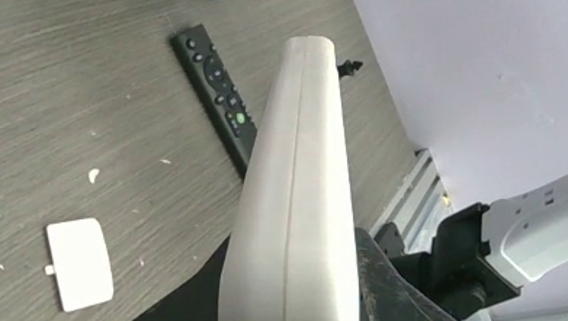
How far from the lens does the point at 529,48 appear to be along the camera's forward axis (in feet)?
2.51

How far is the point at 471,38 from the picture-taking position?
0.79m

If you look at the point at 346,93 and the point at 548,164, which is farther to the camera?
the point at 548,164

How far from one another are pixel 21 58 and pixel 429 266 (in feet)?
1.27

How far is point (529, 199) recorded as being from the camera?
0.52 metres

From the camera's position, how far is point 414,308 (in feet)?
0.29

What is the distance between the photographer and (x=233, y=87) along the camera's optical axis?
50.9 cm

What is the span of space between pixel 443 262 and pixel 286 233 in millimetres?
500

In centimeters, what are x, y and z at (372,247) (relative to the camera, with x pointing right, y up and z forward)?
(1.7, -1.7, 12.1)

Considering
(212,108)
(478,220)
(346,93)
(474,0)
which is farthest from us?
(474,0)

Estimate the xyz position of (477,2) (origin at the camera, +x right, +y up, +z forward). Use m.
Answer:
(0.241, 0.197, 0.769)

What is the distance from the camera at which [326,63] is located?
0.15 m

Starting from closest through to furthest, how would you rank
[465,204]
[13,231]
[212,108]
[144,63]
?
[13,231], [144,63], [212,108], [465,204]

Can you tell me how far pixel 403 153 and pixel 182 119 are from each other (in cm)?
41.3

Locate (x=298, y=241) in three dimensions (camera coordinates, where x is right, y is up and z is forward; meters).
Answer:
(0.002, -0.010, 0.081)

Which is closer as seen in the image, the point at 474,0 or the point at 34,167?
the point at 34,167

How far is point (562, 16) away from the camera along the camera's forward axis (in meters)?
0.73

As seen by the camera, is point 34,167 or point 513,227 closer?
point 34,167

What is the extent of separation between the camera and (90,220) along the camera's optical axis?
37.5 centimetres

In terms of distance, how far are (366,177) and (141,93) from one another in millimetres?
333

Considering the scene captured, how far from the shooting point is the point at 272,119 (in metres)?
0.12

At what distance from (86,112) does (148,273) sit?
109 millimetres

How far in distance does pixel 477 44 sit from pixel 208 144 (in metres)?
0.45
